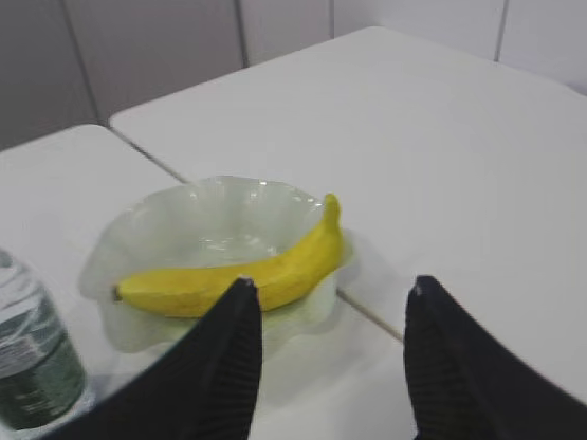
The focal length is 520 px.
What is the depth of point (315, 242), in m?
0.433
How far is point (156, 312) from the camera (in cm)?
42.7
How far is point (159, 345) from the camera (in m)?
0.405
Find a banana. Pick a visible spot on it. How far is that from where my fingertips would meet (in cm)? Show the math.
Where the fingertips would meet: pixel (331, 292), depth ≈ 12.1 cm
Banana: pixel (168, 292), depth ≈ 42.1 cm
Ahead = object depth − fingertip depth = 42.1 − 12.1 = 30.0 cm
Right of the fingertips ≈ -13.5 cm
Down from the fingertips ≈ 6.3 cm
Straight-line distance = √(ahead² + right² + down²) = √(30.0² + (-13.5)² + 6.3²) = 33.5 cm
